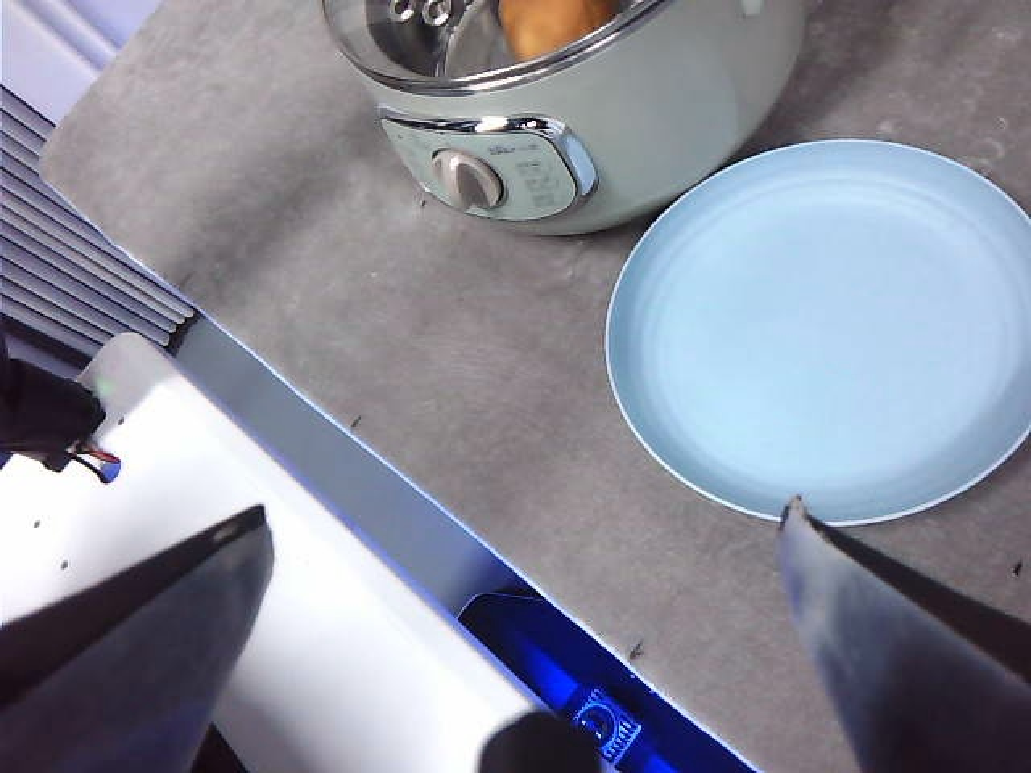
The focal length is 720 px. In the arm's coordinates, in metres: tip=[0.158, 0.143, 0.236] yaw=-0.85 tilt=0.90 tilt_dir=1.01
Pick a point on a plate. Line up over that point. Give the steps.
Plate: at (822, 332)
Going straight down, the gripper lands at: (695, 665)
Error right in the image ~ 0.078 m
Error up in the image ~ 0.150 m
Image right, in the arm's axes = (cos(yaw), sin(yaw)) = (cos(-0.85), sin(-0.85)) = (0.660, -0.751)
Image up, in the arm's axes = (-sin(yaw), cos(yaw)) = (0.751, 0.660)
Move = error right * image right + error up * image up = 0.078 * (0.660, -0.751) + 0.150 * (0.751, 0.660) = (0.164, 0.040) m
New position = tip + move = (0.158, 0.143) + (0.164, 0.040) = (0.322, 0.183) m
Length of the move = sqrt(0.164**2 + 0.040**2) = 0.169 m
Lined up before moving (within 0.02 m)? 0.169 >= 0.02, so no
